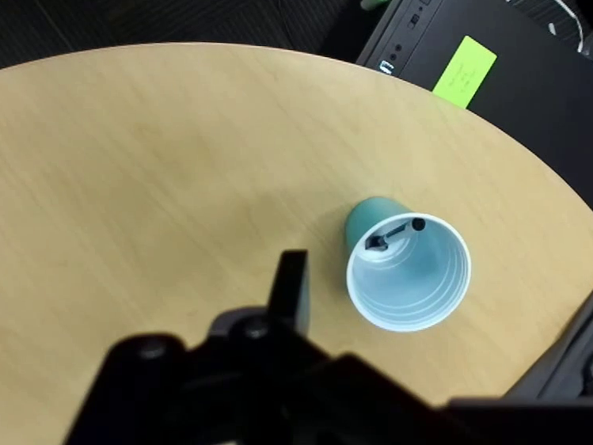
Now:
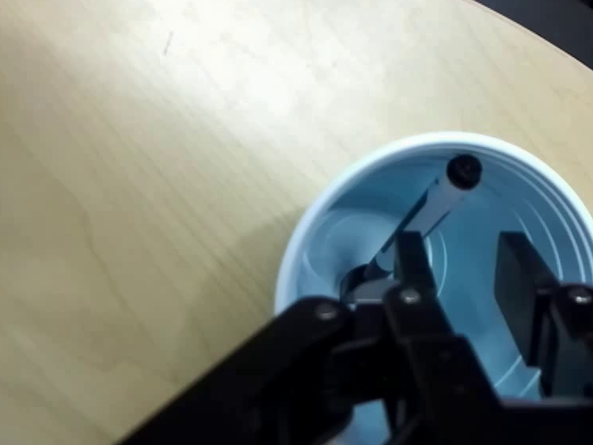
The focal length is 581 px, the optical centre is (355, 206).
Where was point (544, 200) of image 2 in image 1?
[444, 230]
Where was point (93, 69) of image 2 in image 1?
[248, 136]
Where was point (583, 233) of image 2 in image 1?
[457, 245]
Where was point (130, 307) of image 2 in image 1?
[260, 246]
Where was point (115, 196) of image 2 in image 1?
[256, 195]
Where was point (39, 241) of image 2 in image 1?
[221, 215]
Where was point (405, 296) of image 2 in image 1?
on the gripper
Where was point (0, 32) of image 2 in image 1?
[206, 119]
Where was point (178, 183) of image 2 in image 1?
[284, 189]
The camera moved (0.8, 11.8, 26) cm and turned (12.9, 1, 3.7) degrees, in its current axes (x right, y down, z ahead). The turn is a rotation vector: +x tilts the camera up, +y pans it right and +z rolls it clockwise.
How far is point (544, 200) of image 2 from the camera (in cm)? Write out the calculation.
Same point in image 1: (444, 230)
Lens distortion: small
Corrected for the turn = (444, 230) rotated by (-12.9, -1, -3.7) degrees = (442, 358)
Shift in y = 358 − 200 = 158 px
Pixels from centre = 358 − 206 = 152 px
Depth = (focal length × move down − pixels from centre × move ahead) / shift = (581 × 11.8 − 152 × 26) / 158 = (6855.8 − 3952) / 158 = 2903.8 / 158 = 18.4 cm
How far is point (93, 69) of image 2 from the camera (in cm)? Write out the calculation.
Same point in image 1: (248, 136)
Lens distortion: small
Corrected for the turn = (248, 136) rotated by (-12.9, -1, -3.7) degrees = (237, 275)
Shift in y = 275 − 69 = 206 px
Pixels from centre = 275 − 206 = 69 px
Depth = (focal length × move down − pixels from centre × move ahead) / shift = (581 × 11.8 − 69 × 26) / 206 = (6855.8 − 1794) / 206 = 5061.8 / 206 = 24.6 cm
